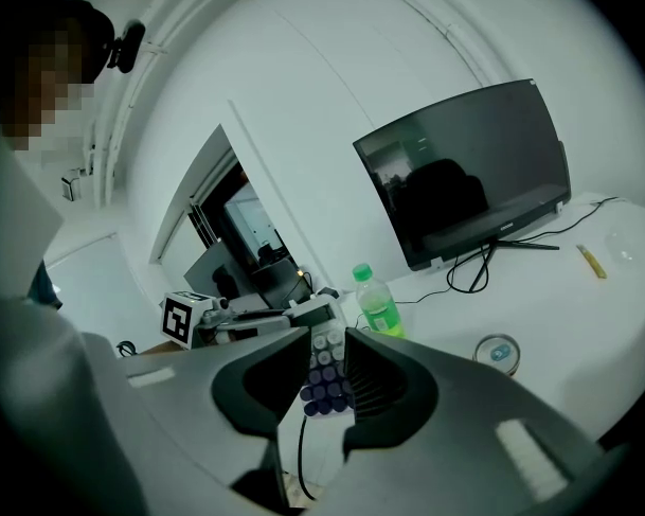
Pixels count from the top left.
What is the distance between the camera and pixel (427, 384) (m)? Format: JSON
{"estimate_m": 0.042}
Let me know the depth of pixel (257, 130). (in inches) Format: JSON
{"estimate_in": 22.8}
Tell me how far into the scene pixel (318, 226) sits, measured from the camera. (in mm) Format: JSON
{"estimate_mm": 675}
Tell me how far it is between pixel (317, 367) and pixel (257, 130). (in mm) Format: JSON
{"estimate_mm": 861}
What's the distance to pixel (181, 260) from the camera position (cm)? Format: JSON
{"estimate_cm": 138.8}
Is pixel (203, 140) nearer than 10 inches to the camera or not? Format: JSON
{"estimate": false}
